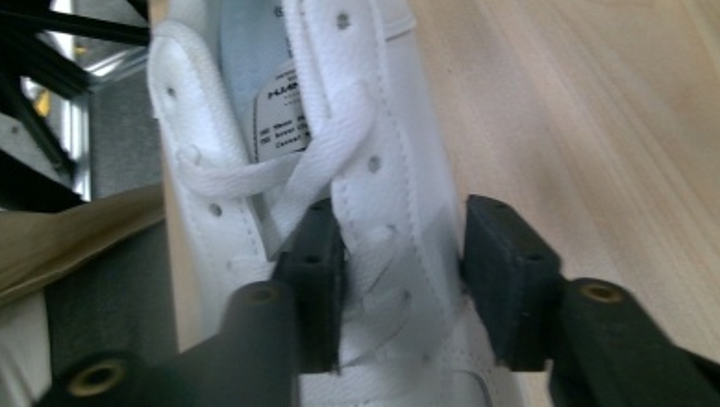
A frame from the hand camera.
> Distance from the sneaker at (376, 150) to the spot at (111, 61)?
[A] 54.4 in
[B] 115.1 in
[A] 54.4 in
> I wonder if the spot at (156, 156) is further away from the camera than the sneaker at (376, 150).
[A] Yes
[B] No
[A] Yes
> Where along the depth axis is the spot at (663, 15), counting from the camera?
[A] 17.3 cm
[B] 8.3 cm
[A] 17.3 cm
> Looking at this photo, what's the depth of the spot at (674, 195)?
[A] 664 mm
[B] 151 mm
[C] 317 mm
[B] 151 mm
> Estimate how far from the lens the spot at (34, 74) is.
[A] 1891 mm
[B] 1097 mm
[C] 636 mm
[B] 1097 mm
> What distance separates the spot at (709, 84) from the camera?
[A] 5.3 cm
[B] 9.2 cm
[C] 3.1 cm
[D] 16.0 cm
[D] 16.0 cm
